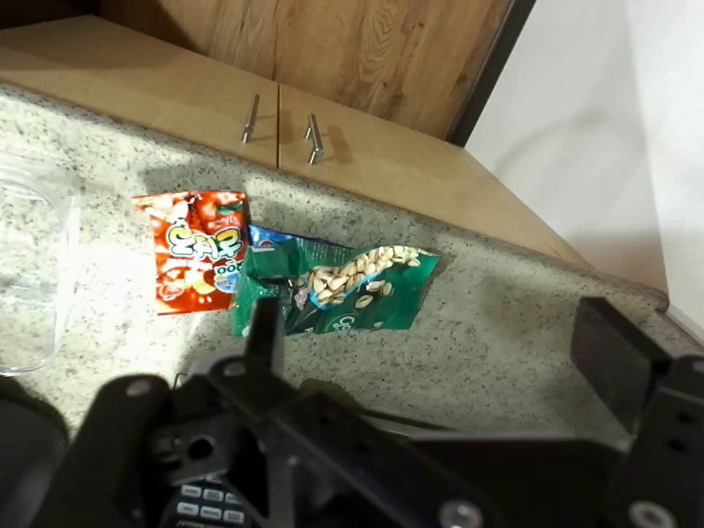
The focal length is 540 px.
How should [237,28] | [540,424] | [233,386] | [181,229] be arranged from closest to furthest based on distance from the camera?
[233,386]
[181,229]
[540,424]
[237,28]

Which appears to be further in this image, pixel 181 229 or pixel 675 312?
pixel 675 312

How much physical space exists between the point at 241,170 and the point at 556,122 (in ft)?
2.20

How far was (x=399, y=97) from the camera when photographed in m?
1.31

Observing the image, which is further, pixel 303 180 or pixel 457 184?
pixel 457 184

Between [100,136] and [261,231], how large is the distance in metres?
0.17

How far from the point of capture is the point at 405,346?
0.61 m

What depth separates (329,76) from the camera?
1.26m

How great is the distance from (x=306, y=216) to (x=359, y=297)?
3.73 inches

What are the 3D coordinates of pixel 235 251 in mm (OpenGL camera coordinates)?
(-114, 12, -520)

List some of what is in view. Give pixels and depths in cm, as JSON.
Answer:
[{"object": "white wall", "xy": [702, 147], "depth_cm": 63.9}, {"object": "blue sachet", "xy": [268, 235], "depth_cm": 52.4}]

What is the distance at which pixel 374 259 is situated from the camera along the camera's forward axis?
504 millimetres

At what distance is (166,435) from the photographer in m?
0.11

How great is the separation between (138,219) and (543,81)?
0.86 meters

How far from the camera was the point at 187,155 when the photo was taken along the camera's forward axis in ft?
1.59

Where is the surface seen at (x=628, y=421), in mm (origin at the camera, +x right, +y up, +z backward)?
(68, -39, -136)

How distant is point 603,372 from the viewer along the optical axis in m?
0.15

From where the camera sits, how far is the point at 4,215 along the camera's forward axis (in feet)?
1.60
